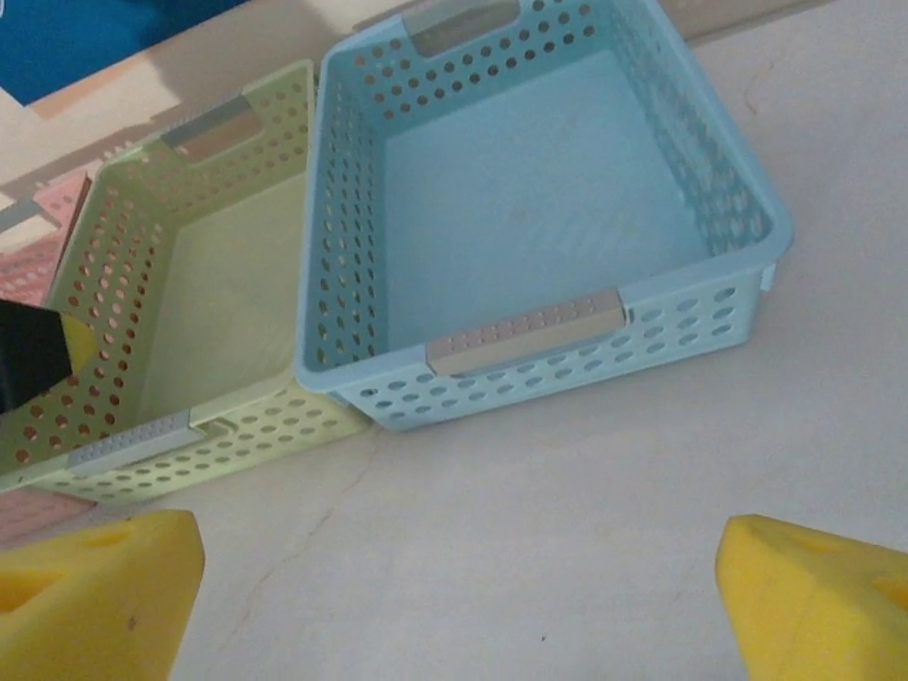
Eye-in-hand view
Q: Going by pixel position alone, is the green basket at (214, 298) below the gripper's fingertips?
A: No.
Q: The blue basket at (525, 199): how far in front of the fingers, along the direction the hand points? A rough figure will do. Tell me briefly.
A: It's 299 mm.
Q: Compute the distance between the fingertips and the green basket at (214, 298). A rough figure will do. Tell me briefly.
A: Estimated at 401 mm.
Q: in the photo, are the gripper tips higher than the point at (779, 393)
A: No.
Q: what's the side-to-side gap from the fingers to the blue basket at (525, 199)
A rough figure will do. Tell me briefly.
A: Around 44 mm to the right.
